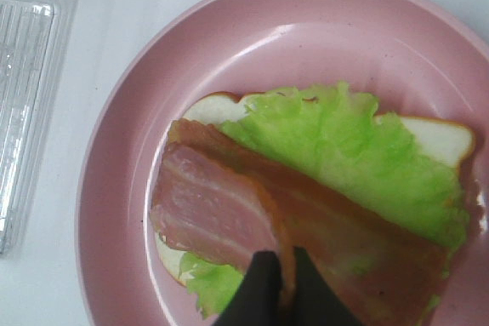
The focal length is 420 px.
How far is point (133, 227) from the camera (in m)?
0.224
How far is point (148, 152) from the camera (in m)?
0.224
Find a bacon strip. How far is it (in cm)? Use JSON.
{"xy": [383, 270], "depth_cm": 15.3}
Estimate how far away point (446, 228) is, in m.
0.151
